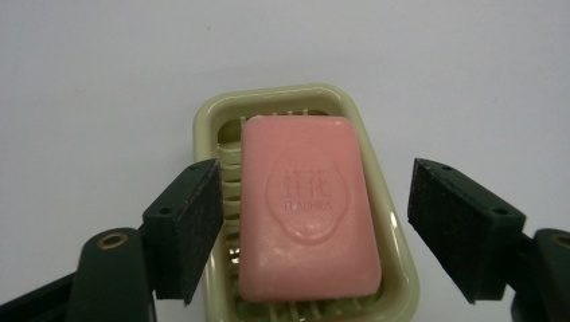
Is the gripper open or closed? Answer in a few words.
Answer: The gripper is open.
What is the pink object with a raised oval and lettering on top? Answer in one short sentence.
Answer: It is a bar of soap.
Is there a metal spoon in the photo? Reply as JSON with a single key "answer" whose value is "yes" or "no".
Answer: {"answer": "no"}
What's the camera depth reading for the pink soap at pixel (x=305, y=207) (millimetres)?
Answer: 110
